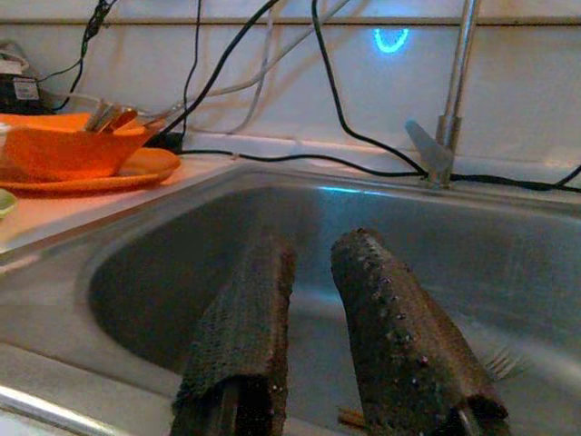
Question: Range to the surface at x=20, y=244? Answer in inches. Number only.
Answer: 9.4

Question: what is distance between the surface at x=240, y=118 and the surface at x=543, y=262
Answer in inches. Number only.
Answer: 17.2

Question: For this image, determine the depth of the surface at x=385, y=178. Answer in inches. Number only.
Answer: 19.1

